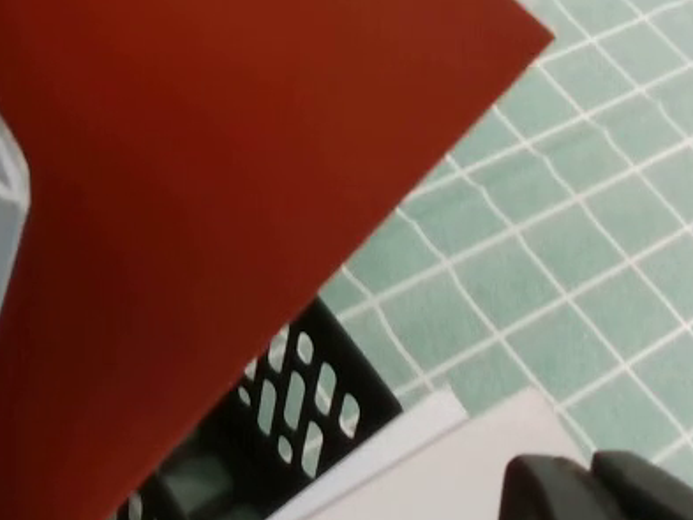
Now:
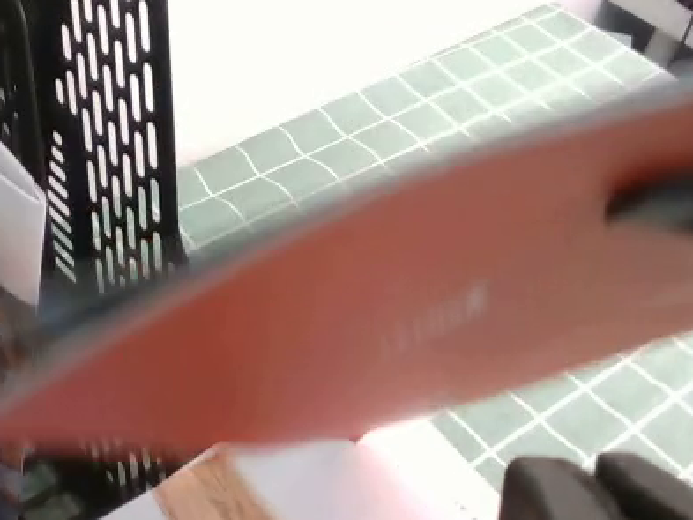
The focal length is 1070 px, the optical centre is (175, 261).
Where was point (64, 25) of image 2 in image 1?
out of view
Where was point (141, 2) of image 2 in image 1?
out of view
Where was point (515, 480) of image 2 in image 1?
on the gripper
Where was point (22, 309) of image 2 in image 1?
out of view
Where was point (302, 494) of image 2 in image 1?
out of view
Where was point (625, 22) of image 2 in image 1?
out of view
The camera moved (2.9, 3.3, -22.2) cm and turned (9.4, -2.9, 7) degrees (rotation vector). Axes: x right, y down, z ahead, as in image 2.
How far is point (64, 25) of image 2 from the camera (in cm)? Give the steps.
Match in image 1: out of view, so can't triangulate
Estimated depth ≈ 58.4 cm
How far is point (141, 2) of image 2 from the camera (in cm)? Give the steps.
Match in image 1: out of view, so can't triangulate
Estimated depth ≈ 53.3 cm
